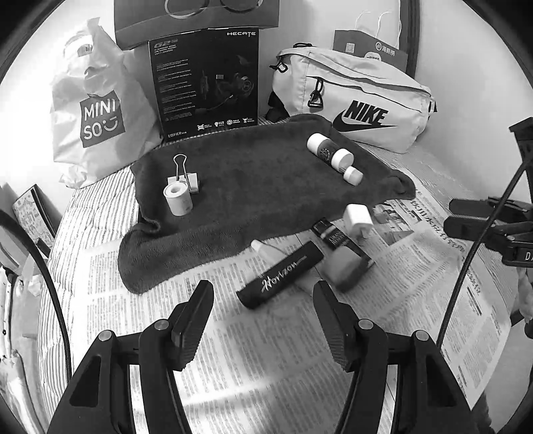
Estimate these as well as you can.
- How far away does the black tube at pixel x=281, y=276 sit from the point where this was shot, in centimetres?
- 16.5 centimeters
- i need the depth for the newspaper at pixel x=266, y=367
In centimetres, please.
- 12.9 centimeters
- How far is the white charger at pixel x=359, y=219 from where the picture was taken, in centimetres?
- 19.9 centimeters
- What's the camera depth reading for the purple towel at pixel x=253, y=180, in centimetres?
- 27.1 centimeters
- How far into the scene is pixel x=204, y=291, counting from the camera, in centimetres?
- 10.2 centimeters
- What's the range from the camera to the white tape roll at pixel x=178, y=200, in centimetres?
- 21.2 centimeters
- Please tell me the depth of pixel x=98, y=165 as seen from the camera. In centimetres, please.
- 27.1 centimeters
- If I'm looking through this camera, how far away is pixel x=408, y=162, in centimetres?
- 34.8 centimeters
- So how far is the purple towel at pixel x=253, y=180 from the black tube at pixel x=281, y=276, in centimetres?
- 15.2 centimeters
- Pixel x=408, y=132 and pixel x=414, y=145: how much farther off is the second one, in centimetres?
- 10.2 centimeters
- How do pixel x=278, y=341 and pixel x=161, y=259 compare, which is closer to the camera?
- Pixel x=278, y=341
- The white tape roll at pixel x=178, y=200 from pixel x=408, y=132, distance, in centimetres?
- 46.8 centimeters
